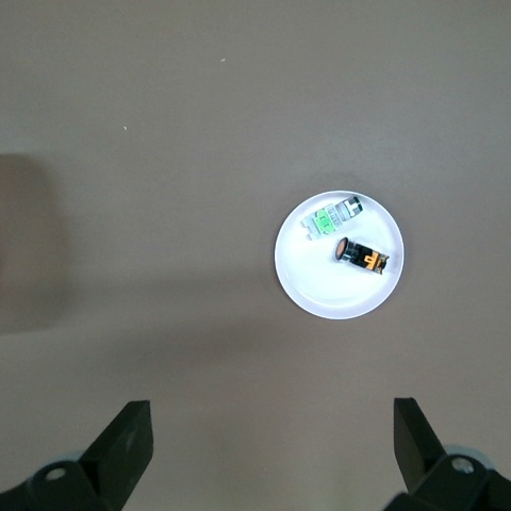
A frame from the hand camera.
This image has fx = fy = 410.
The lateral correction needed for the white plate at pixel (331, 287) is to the right.
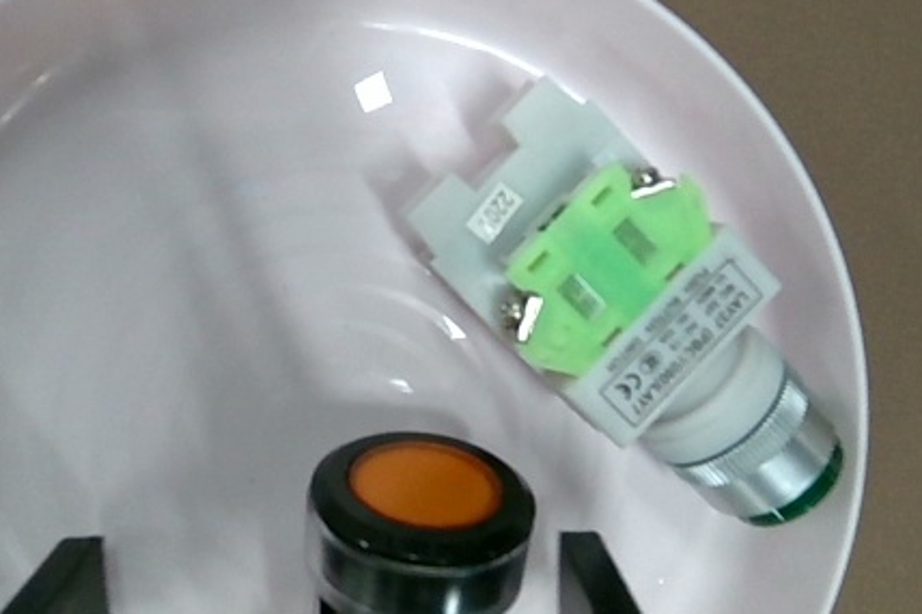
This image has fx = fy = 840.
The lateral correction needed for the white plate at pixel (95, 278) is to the left.
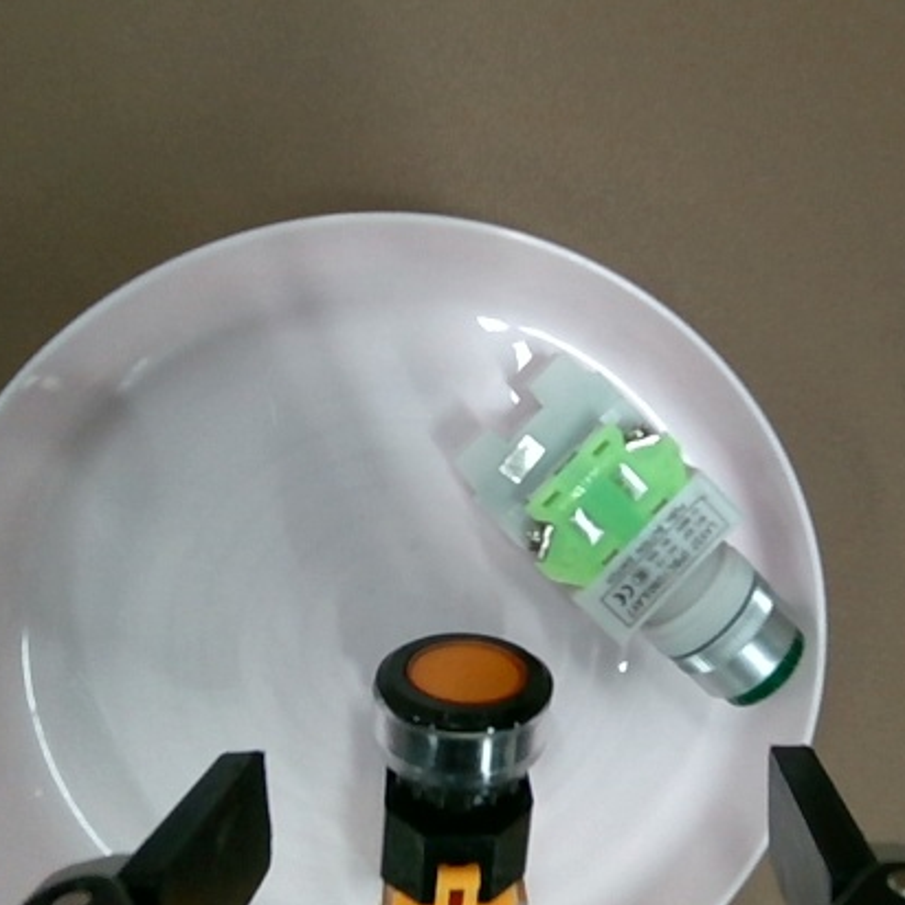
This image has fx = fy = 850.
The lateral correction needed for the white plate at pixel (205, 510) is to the left.
